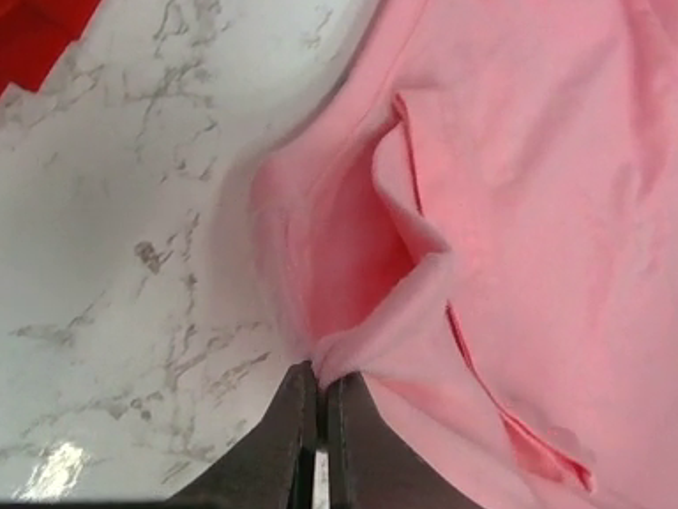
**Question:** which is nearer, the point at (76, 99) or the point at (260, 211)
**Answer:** The point at (76, 99) sits closer.

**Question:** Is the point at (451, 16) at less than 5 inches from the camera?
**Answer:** No.

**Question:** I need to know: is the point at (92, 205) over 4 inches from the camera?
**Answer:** Yes.

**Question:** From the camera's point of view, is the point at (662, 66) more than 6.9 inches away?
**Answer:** Yes.

